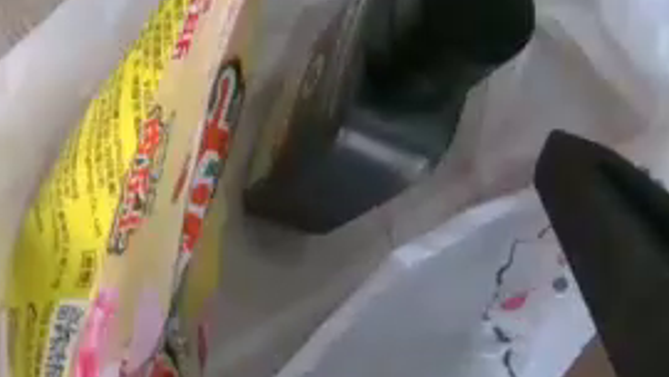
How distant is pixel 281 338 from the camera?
0.880 ft

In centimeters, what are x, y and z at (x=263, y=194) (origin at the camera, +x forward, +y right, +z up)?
(28.3, -2.5, -0.2)

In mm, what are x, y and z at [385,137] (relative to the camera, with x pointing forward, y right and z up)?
(229, 13, 14)

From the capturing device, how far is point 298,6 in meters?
0.297

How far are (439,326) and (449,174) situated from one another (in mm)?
61

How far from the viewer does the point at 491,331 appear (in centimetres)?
26.0

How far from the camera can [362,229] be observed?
291 millimetres

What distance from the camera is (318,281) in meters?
0.283

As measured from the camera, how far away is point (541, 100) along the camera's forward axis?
301mm

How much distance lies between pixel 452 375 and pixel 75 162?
131 millimetres

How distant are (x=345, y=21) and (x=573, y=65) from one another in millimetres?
97

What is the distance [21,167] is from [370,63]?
104 millimetres

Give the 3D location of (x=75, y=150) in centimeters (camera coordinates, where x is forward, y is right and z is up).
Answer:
(20.4, -6.8, 1.0)

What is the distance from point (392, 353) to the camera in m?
0.254

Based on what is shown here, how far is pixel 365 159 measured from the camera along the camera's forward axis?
0.236 meters

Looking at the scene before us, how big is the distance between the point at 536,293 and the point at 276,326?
8.1cm

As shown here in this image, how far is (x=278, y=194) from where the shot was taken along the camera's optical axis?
0.914 feet

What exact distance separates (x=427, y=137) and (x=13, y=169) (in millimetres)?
118
